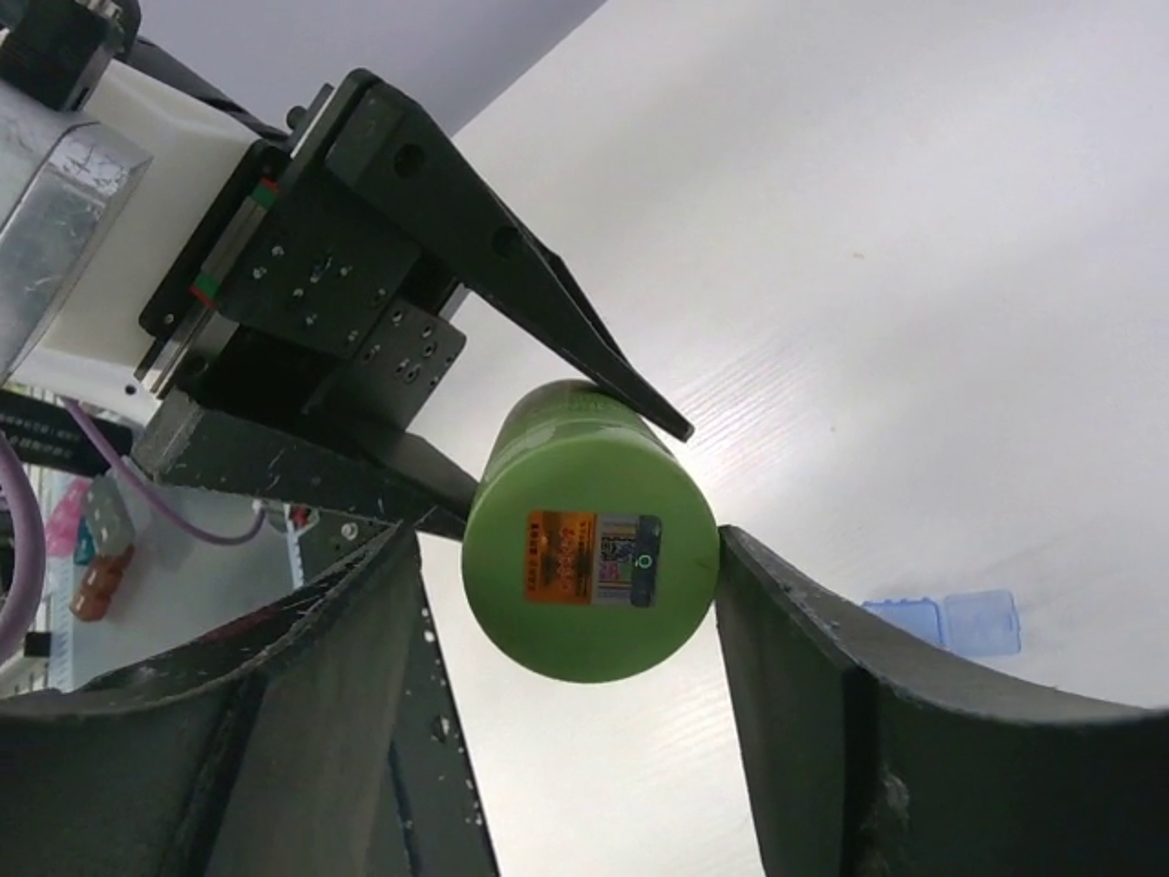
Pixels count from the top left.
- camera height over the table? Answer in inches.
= 16.4
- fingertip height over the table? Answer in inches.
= 11.4
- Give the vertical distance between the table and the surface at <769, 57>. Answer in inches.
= 0.0
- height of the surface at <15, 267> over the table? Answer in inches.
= 15.0
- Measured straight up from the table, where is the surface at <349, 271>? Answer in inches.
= 12.4
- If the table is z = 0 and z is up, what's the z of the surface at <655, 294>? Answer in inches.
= 0.0
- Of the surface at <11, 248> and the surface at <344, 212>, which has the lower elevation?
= surface at <344, 212>
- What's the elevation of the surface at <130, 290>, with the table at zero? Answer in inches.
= 13.8
